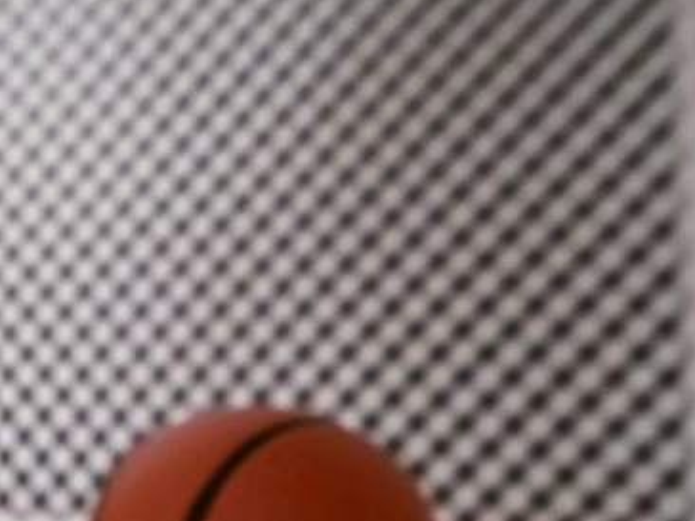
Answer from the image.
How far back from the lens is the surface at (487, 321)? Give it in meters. It's 0.214 m away.
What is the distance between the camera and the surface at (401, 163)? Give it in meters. About 0.217 m.
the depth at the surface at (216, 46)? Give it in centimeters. The depth is 22.2 cm.
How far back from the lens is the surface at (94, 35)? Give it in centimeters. That's 22.5 cm.
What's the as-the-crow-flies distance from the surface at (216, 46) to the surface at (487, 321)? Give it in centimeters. 12.6 cm or so.
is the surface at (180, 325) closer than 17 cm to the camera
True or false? false
